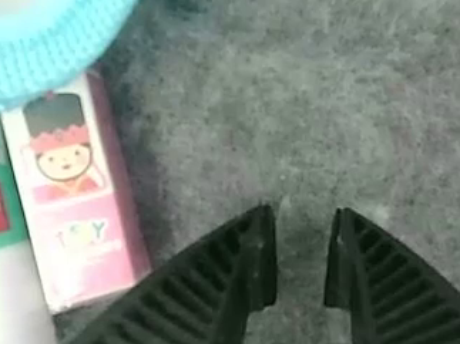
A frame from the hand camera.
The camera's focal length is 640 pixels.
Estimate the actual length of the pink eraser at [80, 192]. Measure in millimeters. 41
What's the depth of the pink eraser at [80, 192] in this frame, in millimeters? 127
